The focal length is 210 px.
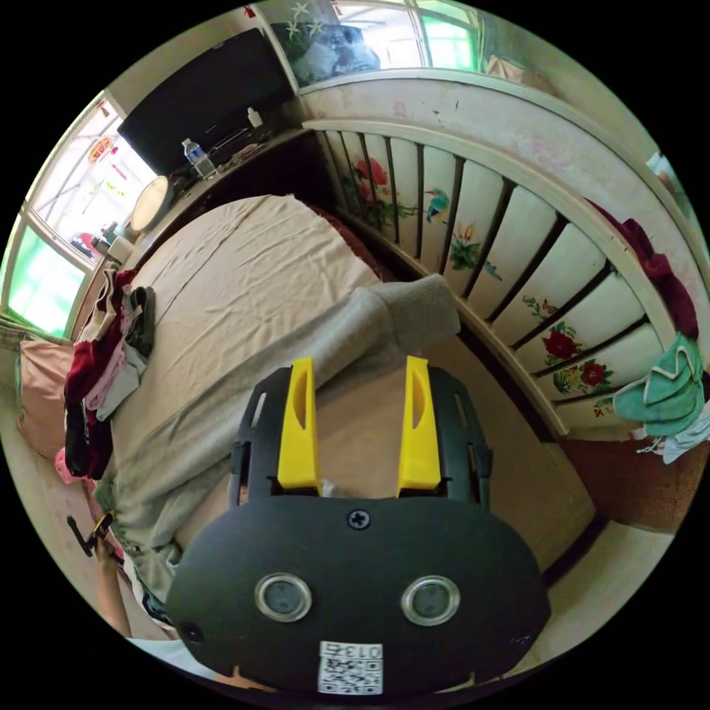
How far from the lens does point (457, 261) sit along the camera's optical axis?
684 millimetres

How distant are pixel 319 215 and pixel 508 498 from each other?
149.5 centimetres

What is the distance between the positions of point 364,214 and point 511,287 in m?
0.878

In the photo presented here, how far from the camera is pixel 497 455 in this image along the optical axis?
2.971 ft

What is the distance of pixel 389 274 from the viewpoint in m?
1.288

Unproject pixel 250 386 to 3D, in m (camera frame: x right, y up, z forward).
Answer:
(-0.171, -0.042, 0.306)

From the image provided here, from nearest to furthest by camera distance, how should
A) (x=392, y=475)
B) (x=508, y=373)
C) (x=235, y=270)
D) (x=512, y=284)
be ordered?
(x=392, y=475) → (x=235, y=270) → (x=512, y=284) → (x=508, y=373)

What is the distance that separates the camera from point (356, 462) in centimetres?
24.4

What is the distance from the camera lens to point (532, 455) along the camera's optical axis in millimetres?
853

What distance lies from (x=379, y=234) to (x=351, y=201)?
26.7 cm

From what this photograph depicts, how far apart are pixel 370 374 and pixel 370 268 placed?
0.556ft

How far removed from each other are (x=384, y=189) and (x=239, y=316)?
81.3cm

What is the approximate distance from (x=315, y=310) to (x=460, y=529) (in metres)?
0.316

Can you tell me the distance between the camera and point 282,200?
1.462 feet

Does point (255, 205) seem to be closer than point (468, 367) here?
Yes

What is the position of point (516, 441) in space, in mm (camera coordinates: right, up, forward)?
(894, -454, 900)

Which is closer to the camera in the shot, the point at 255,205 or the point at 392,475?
the point at 392,475

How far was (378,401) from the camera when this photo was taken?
25.9cm

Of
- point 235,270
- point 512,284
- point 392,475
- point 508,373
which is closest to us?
point 392,475

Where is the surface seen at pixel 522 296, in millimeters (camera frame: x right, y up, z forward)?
(519, 199, 507)

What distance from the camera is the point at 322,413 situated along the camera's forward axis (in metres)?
0.269

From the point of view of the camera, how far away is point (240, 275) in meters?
0.383

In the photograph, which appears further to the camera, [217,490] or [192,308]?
[192,308]
